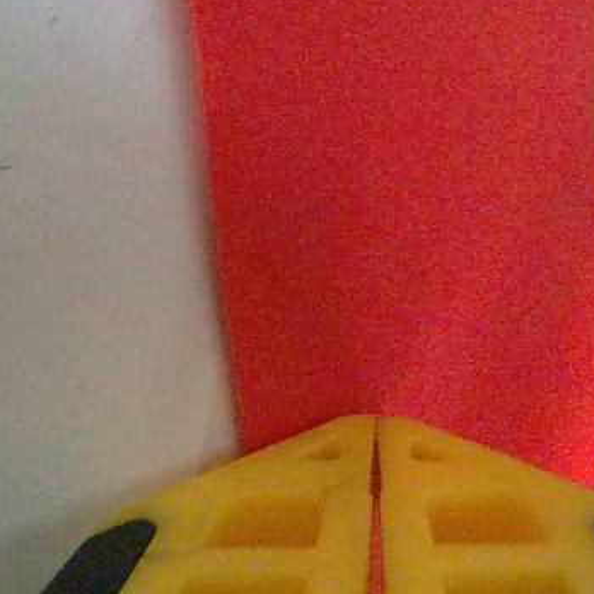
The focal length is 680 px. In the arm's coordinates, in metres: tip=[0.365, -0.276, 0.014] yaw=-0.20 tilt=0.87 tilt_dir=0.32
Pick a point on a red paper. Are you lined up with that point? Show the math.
Red paper: at (429, 265)
Spot straight below the gripper: (350, 437)
Error right in the picture ≈ 0.012 m
Error up in the picture ≈ 0.024 m
Picture right, in the arm's axes = (cos(yaw), sin(yaw)) = (cos(-0.20), sin(-0.20)) = (0.980, -0.199)
Picture up, in the arm's axes = (-sin(yaw), cos(yaw)) = (0.199, 0.980)
Move = error right × picture right + error up × picture up = 0.012 × (0.980, -0.199) + 0.024 × (0.199, 0.980) = (0.017, 0.021) m
New position = tip + move = (0.365, -0.276) + (0.017, 0.021) = (0.382, -0.255) m
Distance to move = √(0.017² + 0.021²) = 0.027 m
Lined up (within 0.02 m)? 0.027 ≥ 0.02, so no
